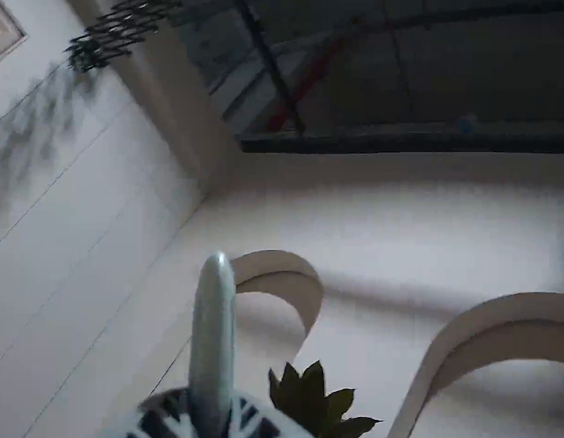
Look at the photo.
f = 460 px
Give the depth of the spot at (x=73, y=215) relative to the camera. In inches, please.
91.3 inches
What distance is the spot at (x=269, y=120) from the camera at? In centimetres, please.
423.5 centimetres
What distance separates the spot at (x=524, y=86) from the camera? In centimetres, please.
353.9 centimetres
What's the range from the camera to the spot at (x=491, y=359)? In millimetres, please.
1796 millimetres
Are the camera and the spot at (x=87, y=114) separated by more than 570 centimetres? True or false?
false
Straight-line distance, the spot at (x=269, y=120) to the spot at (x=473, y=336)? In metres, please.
2.857 metres
